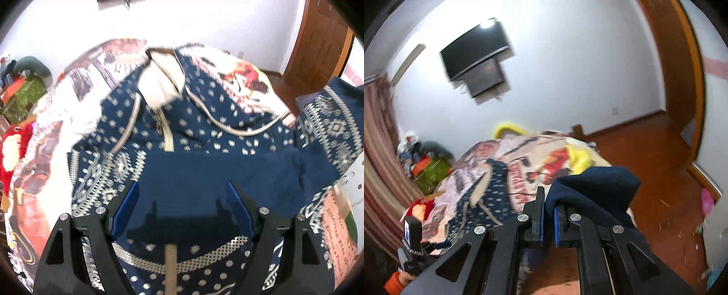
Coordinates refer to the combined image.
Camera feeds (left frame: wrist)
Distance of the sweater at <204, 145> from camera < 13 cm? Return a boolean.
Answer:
False
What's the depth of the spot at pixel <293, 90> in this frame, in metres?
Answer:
1.376 m
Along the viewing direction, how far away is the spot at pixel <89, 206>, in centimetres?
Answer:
18.7 cm
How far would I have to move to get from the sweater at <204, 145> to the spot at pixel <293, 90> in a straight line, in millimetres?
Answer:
2063 mm
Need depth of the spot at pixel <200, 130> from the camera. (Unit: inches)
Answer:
8.7 in
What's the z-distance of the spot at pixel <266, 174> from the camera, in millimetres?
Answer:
175 mm
